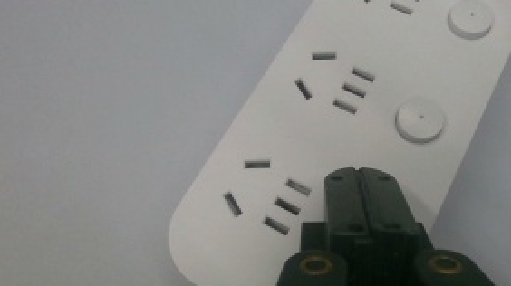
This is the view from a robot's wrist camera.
The range from the camera to the white power strip seen at (x=370, y=98) is 12.1 cm.
The real width of the round button seen at (x=472, y=15) is roughly 1.5 cm.
